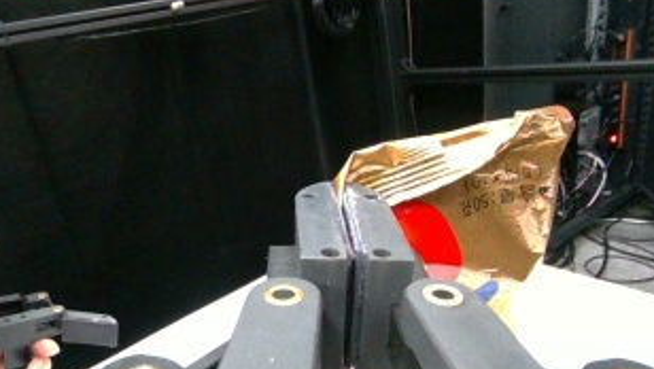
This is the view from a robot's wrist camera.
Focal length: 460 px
camera-to-spot at pixel [415, 81] distance (meters) = 1.4
farther one between the spot at pixel [546, 60] and the spot at pixel [597, 168] = spot at pixel [597, 168]
the spot at pixel [32, 274] ↔ the spot at pixel [546, 60] distance (meters) = 1.5
distance camera to the spot at pixel [461, 58] (meters) = 1.4
